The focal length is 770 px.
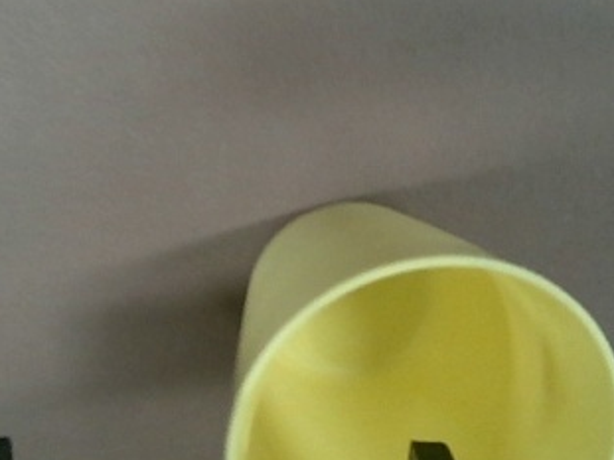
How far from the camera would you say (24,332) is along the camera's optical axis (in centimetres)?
21.1

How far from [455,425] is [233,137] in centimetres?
9.3

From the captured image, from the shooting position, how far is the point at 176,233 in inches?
8.24

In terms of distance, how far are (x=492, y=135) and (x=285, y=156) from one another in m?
0.06

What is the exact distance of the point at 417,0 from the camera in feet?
0.66

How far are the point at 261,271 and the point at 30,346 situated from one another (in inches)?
2.76

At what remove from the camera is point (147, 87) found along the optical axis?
7.78 inches

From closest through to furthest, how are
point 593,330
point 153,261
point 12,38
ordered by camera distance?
point 593,330
point 12,38
point 153,261

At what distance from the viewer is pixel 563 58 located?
210 mm

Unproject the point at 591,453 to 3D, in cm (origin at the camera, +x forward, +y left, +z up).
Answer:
(15.5, -5.5, -4.4)

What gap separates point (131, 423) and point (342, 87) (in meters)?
0.11

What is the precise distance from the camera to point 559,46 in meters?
0.21

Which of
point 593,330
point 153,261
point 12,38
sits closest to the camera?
point 593,330

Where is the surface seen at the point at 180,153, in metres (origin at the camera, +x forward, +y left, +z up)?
(0.204, 0.034, 0.021)

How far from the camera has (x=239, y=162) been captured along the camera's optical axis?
206 mm

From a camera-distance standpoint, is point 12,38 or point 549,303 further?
point 12,38

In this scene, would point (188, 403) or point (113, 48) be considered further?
point (188, 403)

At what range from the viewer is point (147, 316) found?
21.5cm

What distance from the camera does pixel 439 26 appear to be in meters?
0.20

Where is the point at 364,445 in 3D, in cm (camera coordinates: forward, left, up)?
(19.8, -1.4, -5.5)

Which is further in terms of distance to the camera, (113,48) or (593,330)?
(113,48)

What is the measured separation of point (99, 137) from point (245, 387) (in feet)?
0.32

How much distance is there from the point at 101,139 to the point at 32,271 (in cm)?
4.2
